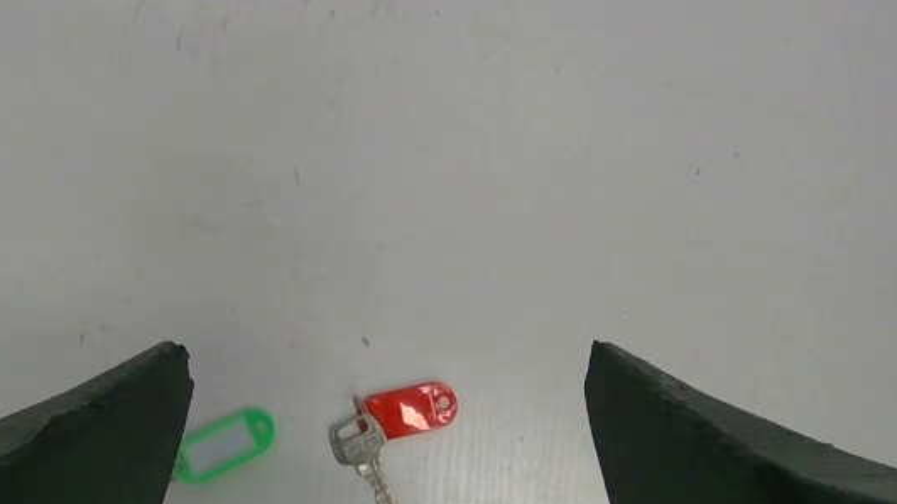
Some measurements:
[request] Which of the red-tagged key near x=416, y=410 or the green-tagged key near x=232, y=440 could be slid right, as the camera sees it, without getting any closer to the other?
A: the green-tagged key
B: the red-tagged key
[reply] B
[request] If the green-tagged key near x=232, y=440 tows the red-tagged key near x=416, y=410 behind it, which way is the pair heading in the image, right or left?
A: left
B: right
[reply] A
